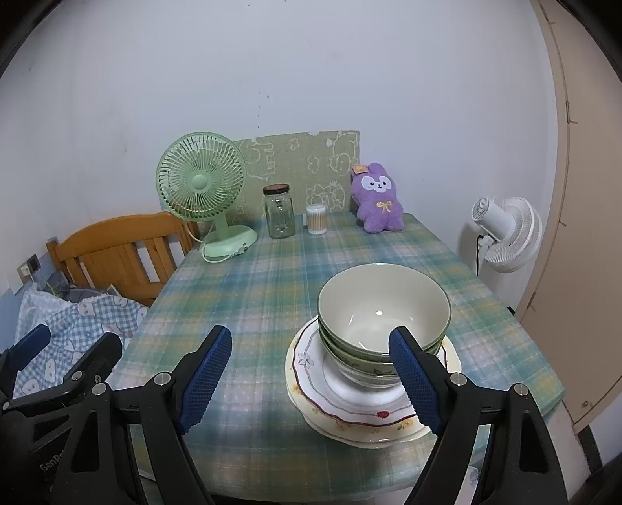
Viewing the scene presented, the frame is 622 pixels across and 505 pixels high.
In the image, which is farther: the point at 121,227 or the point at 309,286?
the point at 121,227

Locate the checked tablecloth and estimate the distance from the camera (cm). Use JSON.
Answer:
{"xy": [272, 279], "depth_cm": 49.2}

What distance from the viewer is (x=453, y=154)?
2.286ft

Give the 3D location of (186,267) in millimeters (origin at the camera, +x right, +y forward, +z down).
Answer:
(-319, 564, 35)

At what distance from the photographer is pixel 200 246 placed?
651 millimetres

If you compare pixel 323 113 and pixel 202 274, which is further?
pixel 323 113

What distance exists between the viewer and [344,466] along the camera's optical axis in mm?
172

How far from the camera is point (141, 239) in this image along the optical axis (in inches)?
28.96

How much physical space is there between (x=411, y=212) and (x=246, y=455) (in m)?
0.823

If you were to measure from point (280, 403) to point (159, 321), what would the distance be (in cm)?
29.3

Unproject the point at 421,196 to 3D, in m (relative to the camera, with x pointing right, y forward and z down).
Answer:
(0.386, 0.770, -0.198)

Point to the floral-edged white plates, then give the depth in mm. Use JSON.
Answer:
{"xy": [351, 405], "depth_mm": 211}

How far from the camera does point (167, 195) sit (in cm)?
47.3

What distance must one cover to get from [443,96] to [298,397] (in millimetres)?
904

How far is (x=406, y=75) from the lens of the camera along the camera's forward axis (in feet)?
1.879

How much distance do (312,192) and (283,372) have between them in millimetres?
575

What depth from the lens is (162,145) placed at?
62.3 centimetres

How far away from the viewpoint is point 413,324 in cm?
22.1

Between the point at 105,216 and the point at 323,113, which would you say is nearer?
the point at 323,113

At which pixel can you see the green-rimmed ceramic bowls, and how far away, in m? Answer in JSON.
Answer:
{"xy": [384, 310], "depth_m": 0.243}
